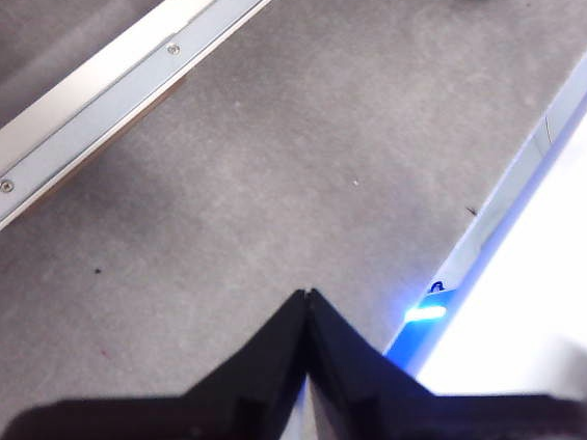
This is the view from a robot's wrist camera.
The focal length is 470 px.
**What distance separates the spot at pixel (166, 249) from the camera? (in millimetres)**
~312 millimetres

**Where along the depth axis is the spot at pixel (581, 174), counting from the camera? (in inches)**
~15.8 inches

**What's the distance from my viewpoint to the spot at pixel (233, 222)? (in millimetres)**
~326 millimetres

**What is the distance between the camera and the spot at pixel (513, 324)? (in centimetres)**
~35.9 centimetres

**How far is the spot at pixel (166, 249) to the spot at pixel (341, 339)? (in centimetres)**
~23.3 centimetres

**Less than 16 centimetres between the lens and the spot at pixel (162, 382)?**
Nope

